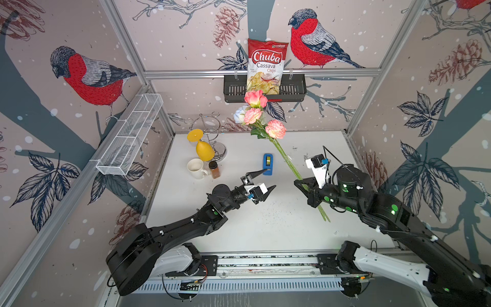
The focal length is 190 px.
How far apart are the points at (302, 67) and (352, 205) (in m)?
0.743
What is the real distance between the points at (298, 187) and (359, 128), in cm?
81.7
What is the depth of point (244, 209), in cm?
87.9
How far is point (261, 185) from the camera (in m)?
0.579
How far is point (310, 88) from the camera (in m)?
1.038
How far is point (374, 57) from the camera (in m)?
0.904
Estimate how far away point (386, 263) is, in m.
0.562
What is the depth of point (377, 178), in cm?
101.0
